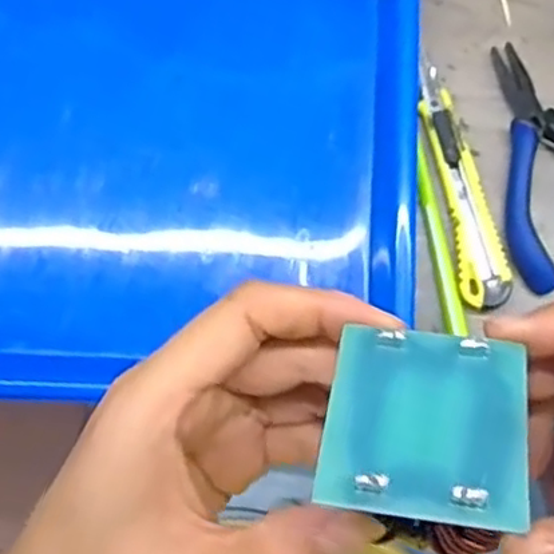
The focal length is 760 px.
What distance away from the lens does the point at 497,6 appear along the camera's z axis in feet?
1.28

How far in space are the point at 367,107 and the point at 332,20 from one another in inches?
2.11

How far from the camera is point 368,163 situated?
0.38 m

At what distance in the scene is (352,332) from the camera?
0.621ft

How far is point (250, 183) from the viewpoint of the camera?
38.8cm

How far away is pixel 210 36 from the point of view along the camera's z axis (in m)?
0.40

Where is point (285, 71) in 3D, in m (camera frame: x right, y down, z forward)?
(0.005, -0.111, 0.397)

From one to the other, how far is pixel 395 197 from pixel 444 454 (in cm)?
20.8

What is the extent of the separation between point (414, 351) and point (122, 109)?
0.27 m

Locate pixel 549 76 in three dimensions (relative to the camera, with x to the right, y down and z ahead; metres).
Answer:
(0.144, -0.106, 0.383)

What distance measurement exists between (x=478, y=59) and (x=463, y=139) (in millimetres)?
50

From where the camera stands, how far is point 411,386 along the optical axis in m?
0.18

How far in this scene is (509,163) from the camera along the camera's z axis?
37.5cm

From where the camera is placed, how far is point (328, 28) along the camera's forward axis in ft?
1.30

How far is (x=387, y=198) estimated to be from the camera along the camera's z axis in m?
0.36

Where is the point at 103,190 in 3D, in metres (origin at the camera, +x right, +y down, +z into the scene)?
(-0.088, -0.046, 0.392)
